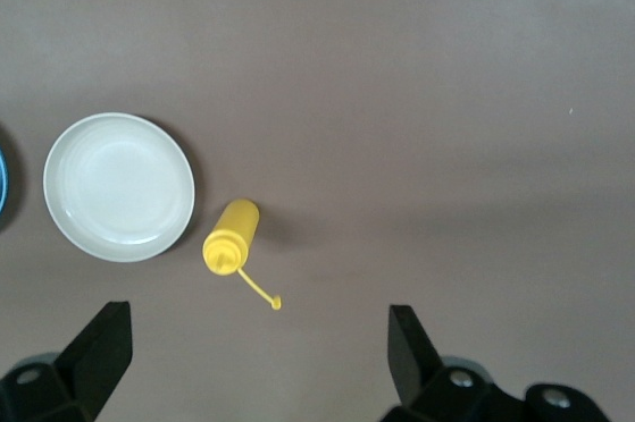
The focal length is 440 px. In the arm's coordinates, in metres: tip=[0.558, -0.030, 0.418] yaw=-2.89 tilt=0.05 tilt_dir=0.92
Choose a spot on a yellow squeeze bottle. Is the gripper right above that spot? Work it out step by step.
Yellow squeeze bottle: at (227, 244)
Spot straight below the gripper: (293, 154)
Error right in the image ≈ -0.063 m
Error up in the image ≈ -0.072 m
Image right, in the arm's axes = (cos(yaw), sin(yaw)) = (cos(-2.89), sin(-2.89)) = (-0.969, -0.249)
Image up, in the arm's axes = (-sin(yaw), cos(yaw)) = (0.249, -0.969)
Move = error right × image right + error up × image up = -0.063 × (-0.969, -0.249) + (-0.072) × (0.249, -0.969) = (0.043, 0.085) m
Target = tip + move = (0.558, -0.030) + (0.043, 0.085) = (0.601, 0.055) m
Length of the move = √(0.043² + 0.085²) = 0.095 m
Lined up (within 0.02 m)? 0.095 ≥ 0.02, so no
